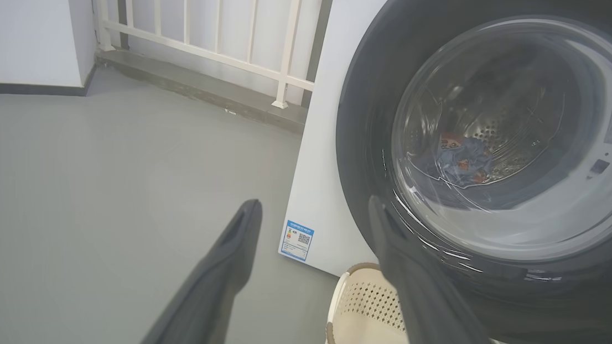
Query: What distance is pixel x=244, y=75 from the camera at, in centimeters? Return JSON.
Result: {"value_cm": 131.5}
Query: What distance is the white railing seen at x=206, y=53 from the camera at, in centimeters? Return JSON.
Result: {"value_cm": 123.7}
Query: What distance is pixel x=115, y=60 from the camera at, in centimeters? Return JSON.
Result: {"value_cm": 137.0}
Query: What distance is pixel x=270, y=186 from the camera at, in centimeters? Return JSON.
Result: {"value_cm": 90.2}
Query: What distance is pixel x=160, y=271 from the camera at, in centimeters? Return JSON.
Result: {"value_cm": 58.8}
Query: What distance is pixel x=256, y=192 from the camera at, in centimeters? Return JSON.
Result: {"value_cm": 85.9}
